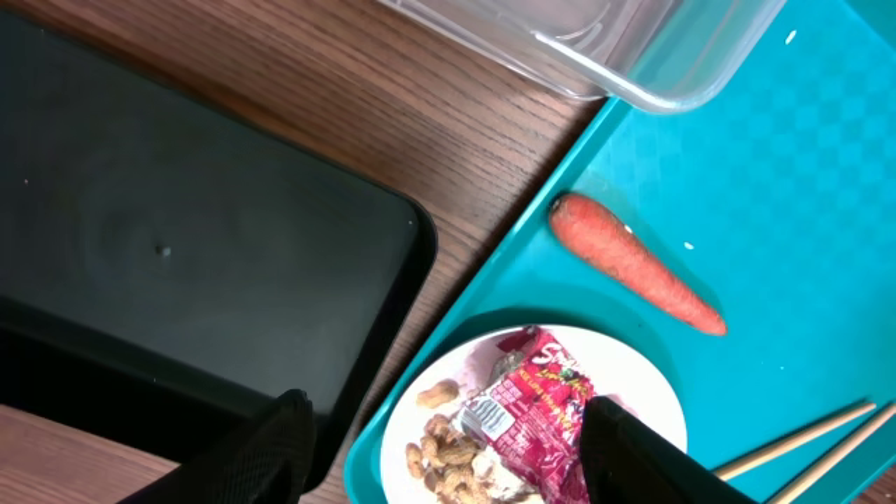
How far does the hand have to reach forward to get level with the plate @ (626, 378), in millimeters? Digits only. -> 138
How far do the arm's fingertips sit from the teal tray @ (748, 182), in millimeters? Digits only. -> 241
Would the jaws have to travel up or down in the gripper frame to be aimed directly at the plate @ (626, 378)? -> down
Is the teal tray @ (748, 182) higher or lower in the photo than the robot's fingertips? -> Higher
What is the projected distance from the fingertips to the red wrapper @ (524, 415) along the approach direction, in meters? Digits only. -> 0.122
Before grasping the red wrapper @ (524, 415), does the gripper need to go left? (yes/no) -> No
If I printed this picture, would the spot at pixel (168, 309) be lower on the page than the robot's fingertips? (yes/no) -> No
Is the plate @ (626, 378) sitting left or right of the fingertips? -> right
